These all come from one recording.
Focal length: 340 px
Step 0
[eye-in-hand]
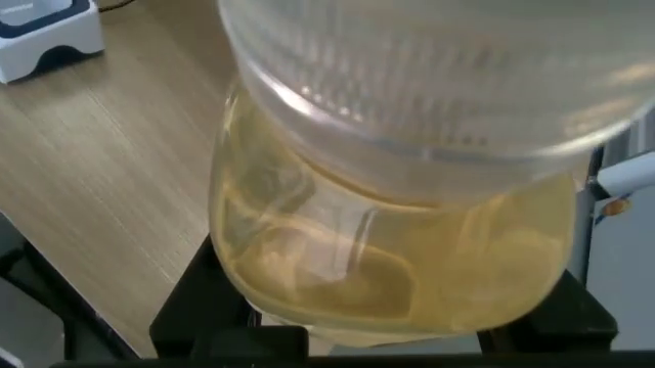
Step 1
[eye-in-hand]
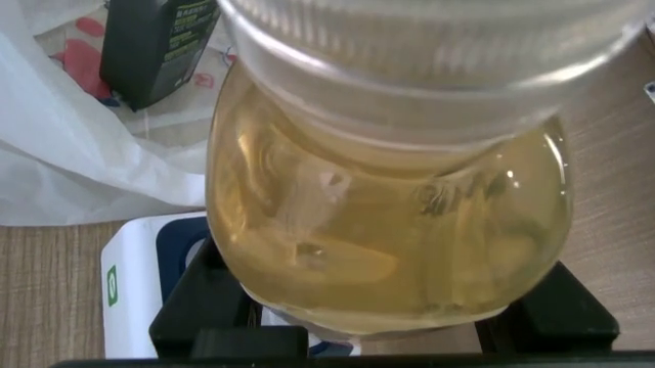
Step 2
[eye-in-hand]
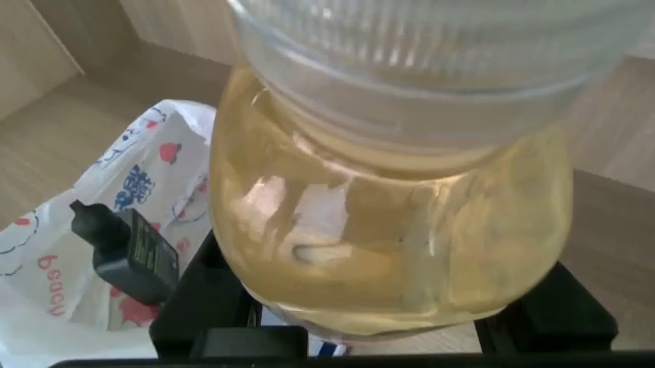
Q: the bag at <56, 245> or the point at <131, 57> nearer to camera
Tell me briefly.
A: Going with the bag at <56, 245>.
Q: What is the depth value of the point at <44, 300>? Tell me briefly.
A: Maybe 33.4 centimeters.
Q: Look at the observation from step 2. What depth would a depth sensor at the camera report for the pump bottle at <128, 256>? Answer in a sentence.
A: It's roughly 29.7 centimeters from the lens.
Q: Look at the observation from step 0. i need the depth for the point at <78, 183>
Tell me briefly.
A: Estimated at 34.8 centimeters.
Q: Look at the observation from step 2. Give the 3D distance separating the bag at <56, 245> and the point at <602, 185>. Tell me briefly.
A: approx 63.7 centimeters
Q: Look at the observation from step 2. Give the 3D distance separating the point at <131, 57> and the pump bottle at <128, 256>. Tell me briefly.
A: Approximately 59.9 centimeters.
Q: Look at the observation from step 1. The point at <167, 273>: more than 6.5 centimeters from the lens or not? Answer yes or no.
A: yes
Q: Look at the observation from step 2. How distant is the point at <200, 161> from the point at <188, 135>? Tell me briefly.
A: Approximately 3.8 centimeters.
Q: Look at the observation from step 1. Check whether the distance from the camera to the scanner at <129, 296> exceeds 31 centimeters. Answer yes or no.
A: no
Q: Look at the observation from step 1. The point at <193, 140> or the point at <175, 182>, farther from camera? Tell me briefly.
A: Looks like the point at <193, 140>.
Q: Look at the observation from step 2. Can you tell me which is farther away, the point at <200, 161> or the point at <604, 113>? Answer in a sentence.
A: I'd go with the point at <200, 161>.
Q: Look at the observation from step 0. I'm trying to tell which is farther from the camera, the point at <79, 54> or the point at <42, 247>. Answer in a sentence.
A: The point at <79, 54> lies farther out.
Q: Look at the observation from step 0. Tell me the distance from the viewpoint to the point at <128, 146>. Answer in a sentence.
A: It's roughly 38.6 centimeters from the lens.
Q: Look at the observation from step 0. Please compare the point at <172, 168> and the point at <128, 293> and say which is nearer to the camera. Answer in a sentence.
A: It's the point at <128, 293>.
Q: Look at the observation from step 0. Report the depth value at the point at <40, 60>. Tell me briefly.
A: About 35.1 centimeters from the camera.
